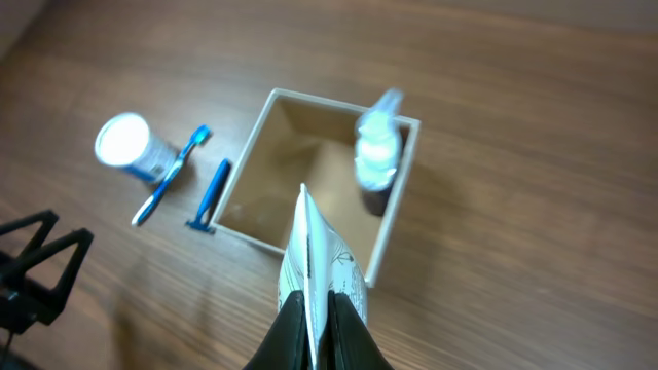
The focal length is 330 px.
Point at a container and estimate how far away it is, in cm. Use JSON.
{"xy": [131, 149], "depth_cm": 45.7}
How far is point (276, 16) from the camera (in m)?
0.61
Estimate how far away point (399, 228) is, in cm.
43.5
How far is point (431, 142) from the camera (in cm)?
47.0
